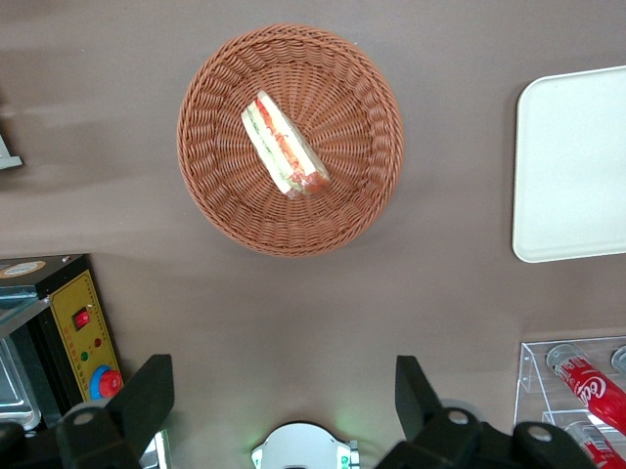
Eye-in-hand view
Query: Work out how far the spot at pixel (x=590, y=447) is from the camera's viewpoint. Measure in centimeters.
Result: 63.1
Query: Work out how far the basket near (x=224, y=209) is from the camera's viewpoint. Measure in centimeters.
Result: 53.8
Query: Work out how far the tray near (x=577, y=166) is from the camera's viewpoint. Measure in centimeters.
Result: 53.7
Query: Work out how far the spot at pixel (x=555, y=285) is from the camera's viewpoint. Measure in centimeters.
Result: 60.1
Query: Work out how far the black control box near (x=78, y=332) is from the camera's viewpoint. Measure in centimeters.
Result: 57.2
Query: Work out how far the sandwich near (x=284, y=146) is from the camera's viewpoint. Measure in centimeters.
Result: 44.3
